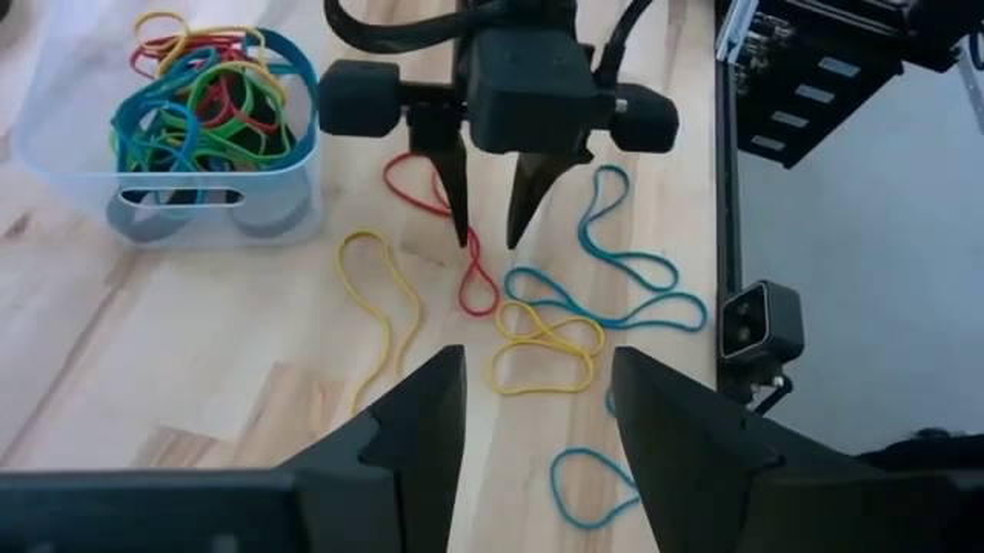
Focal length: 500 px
Input: sideways offset the bin at <93, 183> vs gripper
Answer in cm. Reply in plain English.
Output: The lateral offset of the bin at <93, 183> from the gripper fingertips is 20.7 cm to the left.
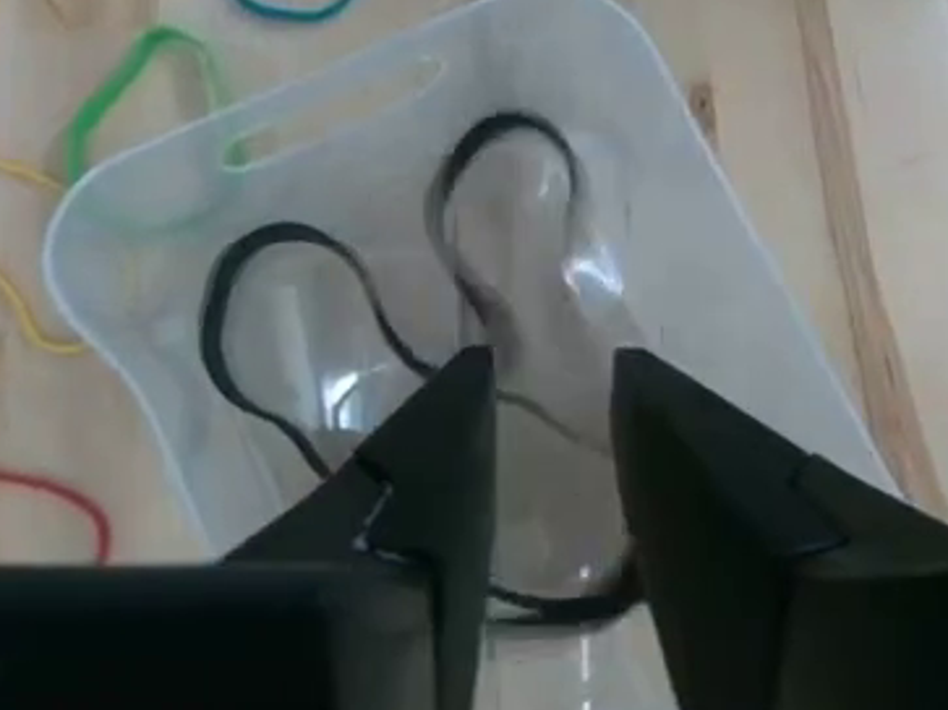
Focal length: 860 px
Input: sideways offset the bin at <442, 123> vs gripper
Answer in cm. Reply in plain English.
Output: The lateral offset of the bin at <442, 123> from the gripper fingertips is 2.6 cm to the left.
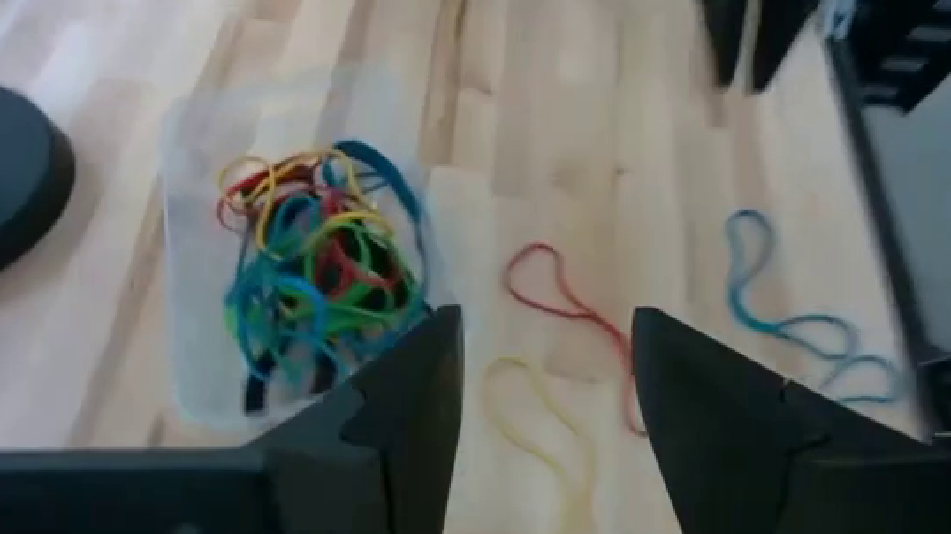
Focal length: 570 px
Input: sideways offset the bin at <193, 174> vs gripper
Answer in cm. Reply in plain English.
Output: The lateral offset of the bin at <193, 174> from the gripper fingertips is 22.4 cm to the left.
